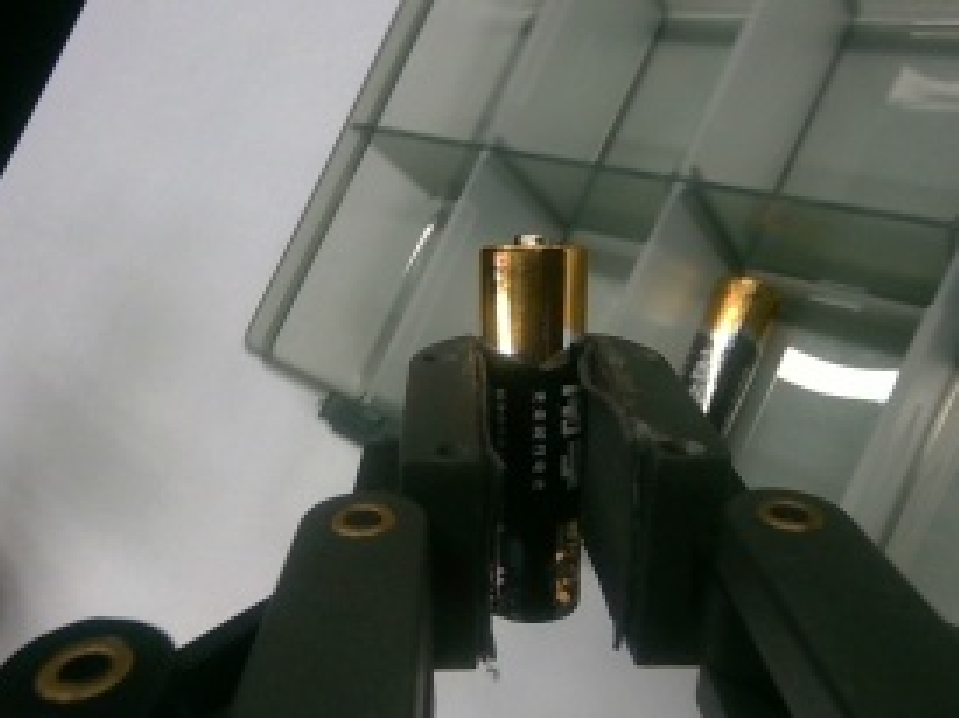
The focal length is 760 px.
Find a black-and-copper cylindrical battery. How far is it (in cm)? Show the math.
Location: (740, 309)
Edges: (699, 339), (757, 364)
Size in pixels = sqrt((757 - 699)**2 + (364 - 339)**2) = 63 px
True size ~ 1.3 cm
Depth = focal length * true size / size in pixels = 760 * 1.3 / 63 = 15.7 cm
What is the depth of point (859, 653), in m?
0.055
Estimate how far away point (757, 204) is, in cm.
13.5
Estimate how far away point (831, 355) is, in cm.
15.7
